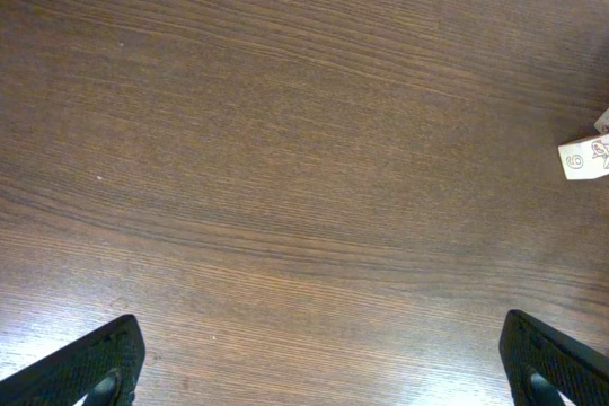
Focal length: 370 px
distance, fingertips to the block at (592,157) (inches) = 12
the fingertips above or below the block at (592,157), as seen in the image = below
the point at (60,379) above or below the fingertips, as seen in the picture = below
